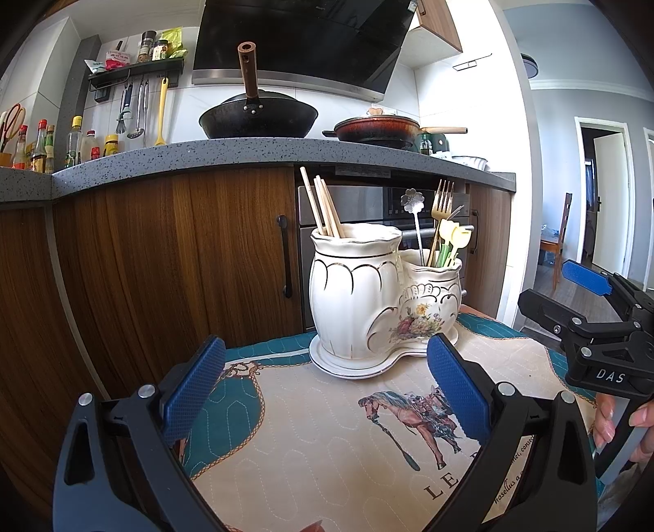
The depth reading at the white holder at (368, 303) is 0.208 meters.
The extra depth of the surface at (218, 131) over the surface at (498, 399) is 0.512 meters.
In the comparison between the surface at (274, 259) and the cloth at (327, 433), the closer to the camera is the cloth at (327, 433).
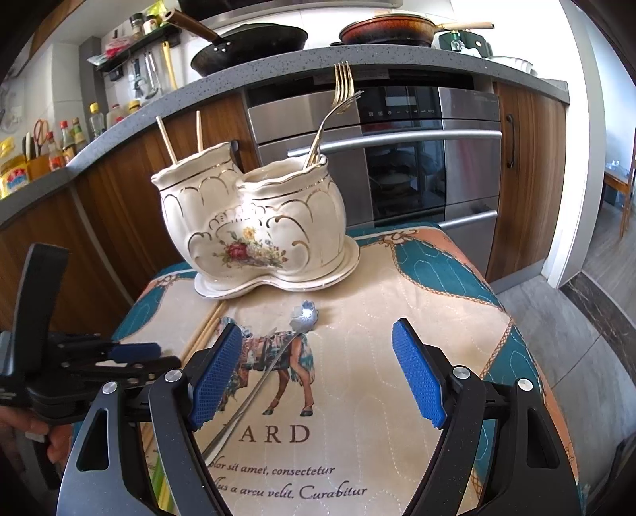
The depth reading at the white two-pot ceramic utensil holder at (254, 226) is 0.192 meters.
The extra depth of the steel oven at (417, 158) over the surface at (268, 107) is 0.087 meters.
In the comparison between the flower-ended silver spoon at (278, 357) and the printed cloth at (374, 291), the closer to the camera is the flower-ended silver spoon.
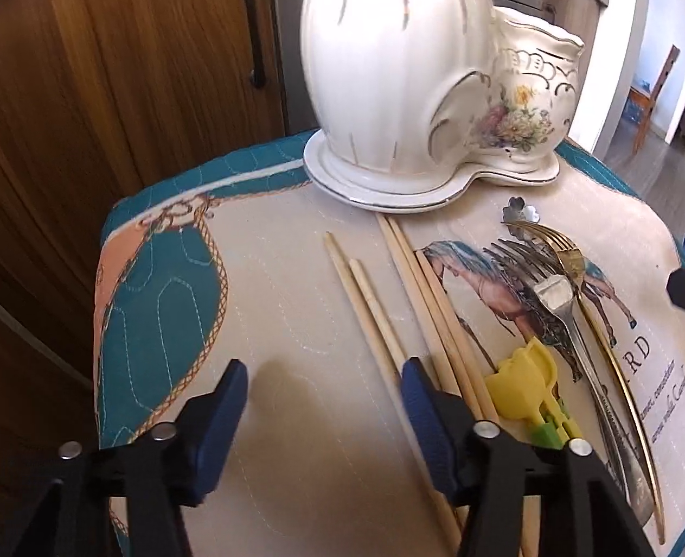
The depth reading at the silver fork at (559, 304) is 0.135 meters.
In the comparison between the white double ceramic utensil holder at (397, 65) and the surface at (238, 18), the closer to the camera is the white double ceramic utensil holder at (397, 65).
